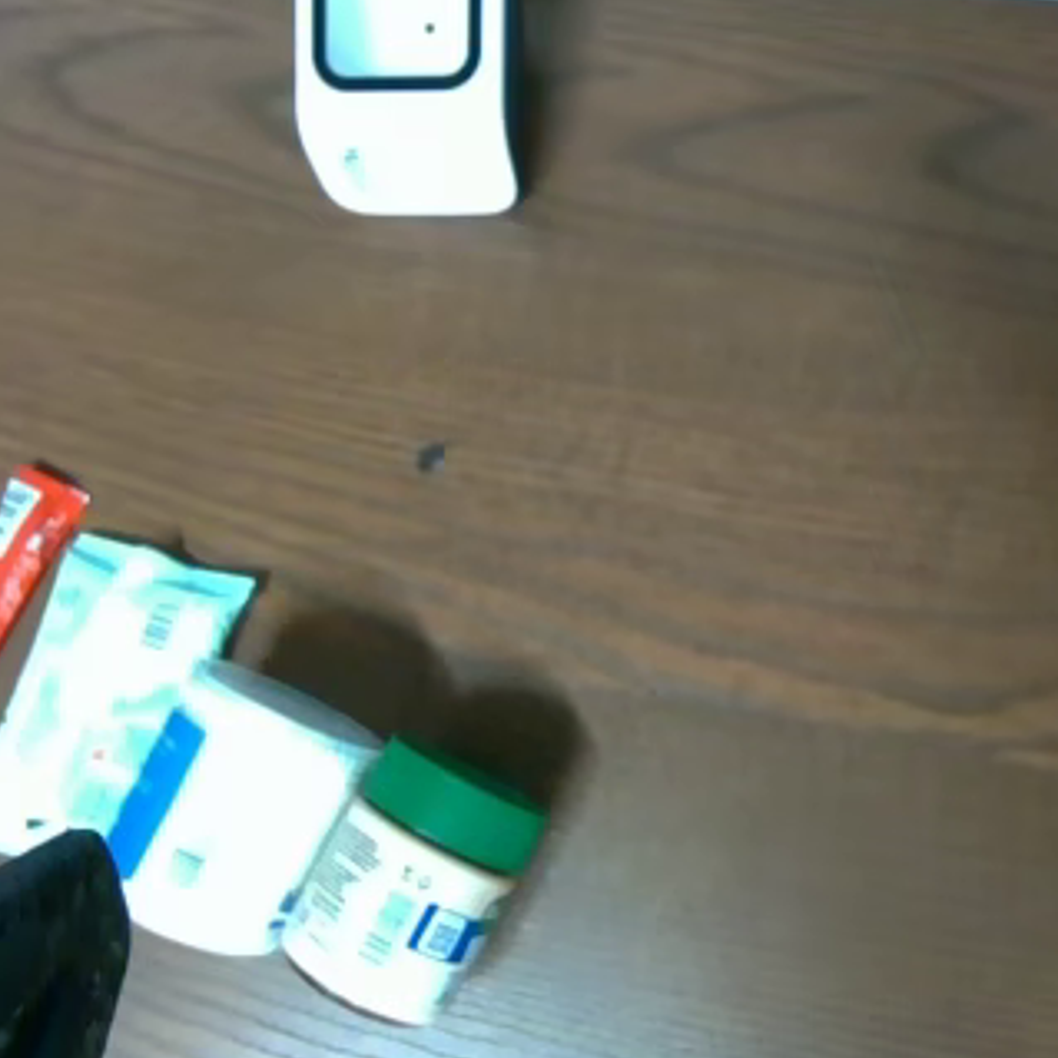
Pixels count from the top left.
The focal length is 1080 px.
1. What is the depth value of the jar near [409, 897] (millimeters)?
~365mm
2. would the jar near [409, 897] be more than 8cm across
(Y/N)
N
